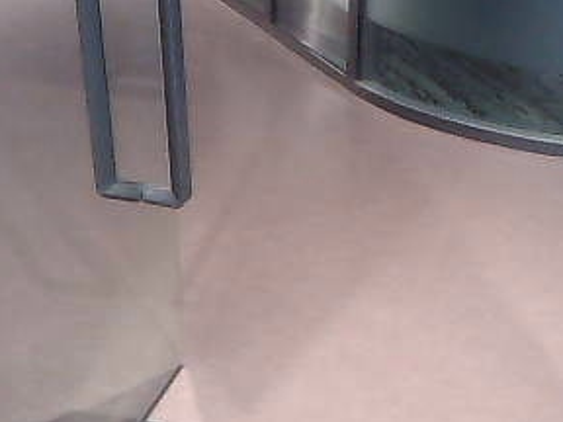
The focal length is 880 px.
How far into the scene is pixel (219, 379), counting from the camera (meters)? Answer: ~1.648 m
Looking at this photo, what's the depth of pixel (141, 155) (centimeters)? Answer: ~143.6 cm
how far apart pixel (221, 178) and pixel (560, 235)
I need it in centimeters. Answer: ~92.5 cm
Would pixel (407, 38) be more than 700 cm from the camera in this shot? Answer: No
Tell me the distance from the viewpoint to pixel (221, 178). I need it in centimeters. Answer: ~250.1 cm
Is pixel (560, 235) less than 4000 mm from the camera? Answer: Yes
